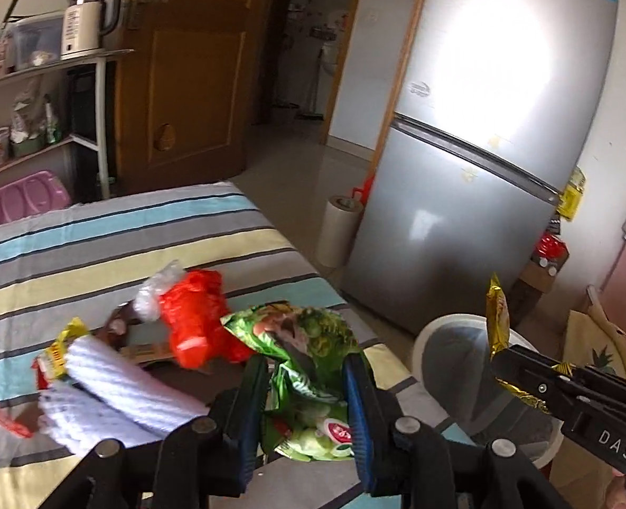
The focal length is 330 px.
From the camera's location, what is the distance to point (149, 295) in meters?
0.250

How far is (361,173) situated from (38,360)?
7.561ft

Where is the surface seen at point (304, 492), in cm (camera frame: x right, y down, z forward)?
(-0.4, 15.1, 16.7)

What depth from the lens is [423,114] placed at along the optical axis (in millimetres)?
724

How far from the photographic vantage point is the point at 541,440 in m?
0.286

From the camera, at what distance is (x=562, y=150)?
0.568 metres

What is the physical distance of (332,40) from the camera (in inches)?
127.88

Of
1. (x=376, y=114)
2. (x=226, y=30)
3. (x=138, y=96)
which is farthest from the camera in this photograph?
(x=376, y=114)

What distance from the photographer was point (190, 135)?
134.3 centimetres

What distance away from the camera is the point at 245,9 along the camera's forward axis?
1186 mm

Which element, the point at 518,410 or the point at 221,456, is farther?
the point at 518,410

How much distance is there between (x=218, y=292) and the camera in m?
0.242

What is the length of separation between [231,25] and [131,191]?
871mm

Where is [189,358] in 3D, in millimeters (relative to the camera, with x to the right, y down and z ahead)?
(-73, 61, 176)

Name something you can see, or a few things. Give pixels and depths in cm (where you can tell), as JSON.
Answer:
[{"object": "wooden door", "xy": [192, 75], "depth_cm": 117.2}, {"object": "white kettle", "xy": [89, 22]}, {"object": "paper roll", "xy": [337, 231], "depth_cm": 115.5}, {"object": "silver fridge", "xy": [493, 128], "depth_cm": 64.3}, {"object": "green bag", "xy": [308, 366], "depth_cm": 10.7}]

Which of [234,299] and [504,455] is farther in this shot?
[234,299]

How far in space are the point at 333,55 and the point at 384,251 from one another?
131.58 inches

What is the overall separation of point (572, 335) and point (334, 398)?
2.697 ft
